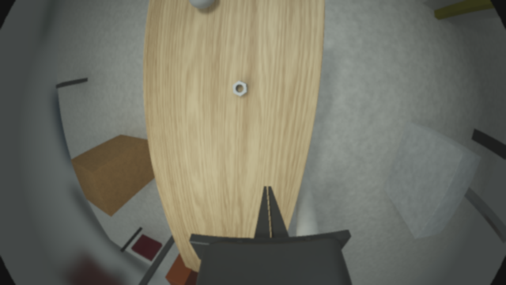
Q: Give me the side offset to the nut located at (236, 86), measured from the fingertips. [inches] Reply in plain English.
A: Laterally, the nut located at (236, 86) lies away from the gripper tips by 2.2 in to the left.
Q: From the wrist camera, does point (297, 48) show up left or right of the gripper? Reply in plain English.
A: In this image, point (297, 48) sits on the gripper's right.
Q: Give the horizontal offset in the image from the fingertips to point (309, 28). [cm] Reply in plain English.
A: The lateral shift required before the jaws line up with point (309, 28) is 11.7 cm to the right.
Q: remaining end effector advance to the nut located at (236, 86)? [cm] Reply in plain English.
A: Counting only the direction the gripper points, the nut located at (236, 86) is ahead of the jaw tips by 31.0 cm.
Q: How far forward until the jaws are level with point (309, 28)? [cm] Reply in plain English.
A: The gripper's remaining advance to be level with point (309, 28) is 31.1 cm.
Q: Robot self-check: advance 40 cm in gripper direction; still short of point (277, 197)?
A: No.
